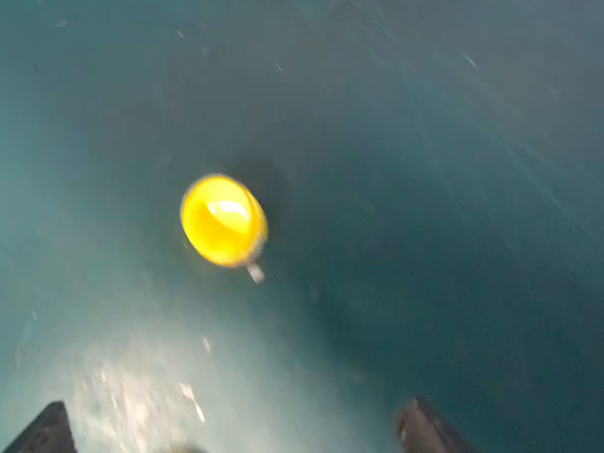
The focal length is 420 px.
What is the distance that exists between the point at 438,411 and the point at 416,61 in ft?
0.482

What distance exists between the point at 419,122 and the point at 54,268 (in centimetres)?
19.8

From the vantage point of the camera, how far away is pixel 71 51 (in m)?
0.229

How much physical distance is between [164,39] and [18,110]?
0.326 feet

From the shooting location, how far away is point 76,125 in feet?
0.721

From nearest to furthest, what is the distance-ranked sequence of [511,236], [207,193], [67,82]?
[207,193] → [511,236] → [67,82]

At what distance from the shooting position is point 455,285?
19.4 cm

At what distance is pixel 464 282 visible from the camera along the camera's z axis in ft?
0.637

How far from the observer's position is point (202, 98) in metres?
0.217

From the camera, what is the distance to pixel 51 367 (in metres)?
0.196

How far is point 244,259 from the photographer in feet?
0.657

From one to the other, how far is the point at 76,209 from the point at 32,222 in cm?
2.8

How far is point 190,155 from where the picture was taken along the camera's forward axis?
212 mm

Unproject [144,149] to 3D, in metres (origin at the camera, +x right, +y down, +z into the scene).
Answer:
(-0.086, -0.040, 0.214)

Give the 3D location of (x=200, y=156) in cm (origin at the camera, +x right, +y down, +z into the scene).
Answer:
(-5.4, -3.5, 21.2)

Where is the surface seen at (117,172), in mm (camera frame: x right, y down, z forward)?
(-101, -28, 213)

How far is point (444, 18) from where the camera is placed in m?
0.216

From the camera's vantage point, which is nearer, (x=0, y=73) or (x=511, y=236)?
(x=511, y=236)

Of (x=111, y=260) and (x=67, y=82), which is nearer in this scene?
(x=111, y=260)

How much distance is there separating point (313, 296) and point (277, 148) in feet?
0.228

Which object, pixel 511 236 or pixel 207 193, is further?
pixel 511 236

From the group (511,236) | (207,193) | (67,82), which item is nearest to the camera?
(207,193)

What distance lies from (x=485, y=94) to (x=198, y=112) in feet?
0.456
